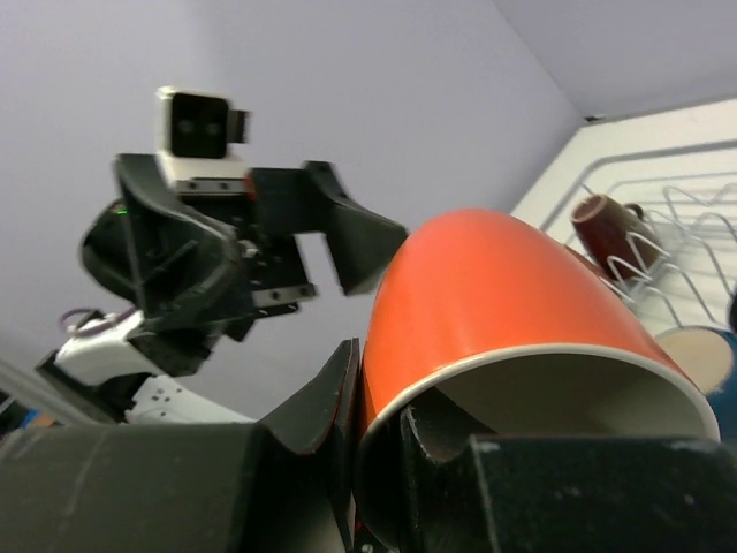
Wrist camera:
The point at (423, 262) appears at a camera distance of 12 centimetres.
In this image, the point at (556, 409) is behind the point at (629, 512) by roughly 10 centimetres.
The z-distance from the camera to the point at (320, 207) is 30 centimetres.
